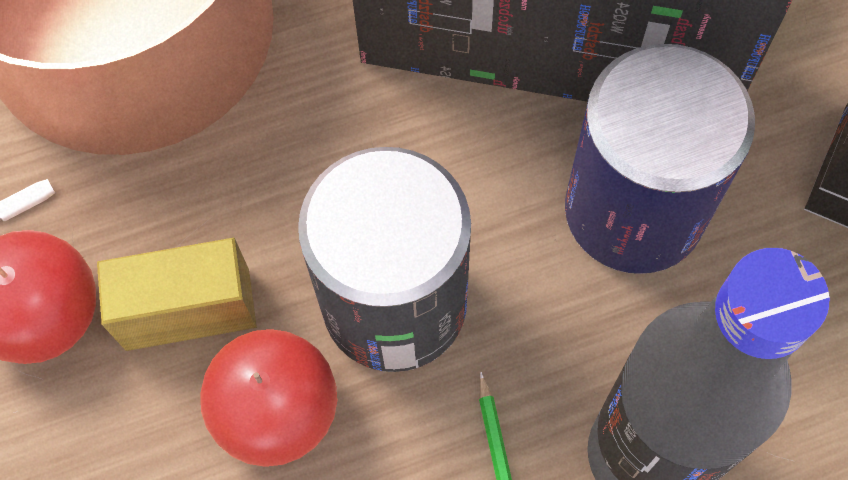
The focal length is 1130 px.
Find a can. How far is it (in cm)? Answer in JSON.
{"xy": [388, 256], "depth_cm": 47.4}
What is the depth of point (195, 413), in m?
0.56
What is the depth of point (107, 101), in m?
0.56
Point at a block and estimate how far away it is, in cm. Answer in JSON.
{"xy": [176, 294], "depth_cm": 53.7}
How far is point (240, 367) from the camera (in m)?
0.51
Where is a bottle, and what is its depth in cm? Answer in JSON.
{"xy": [710, 375], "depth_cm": 37.8}
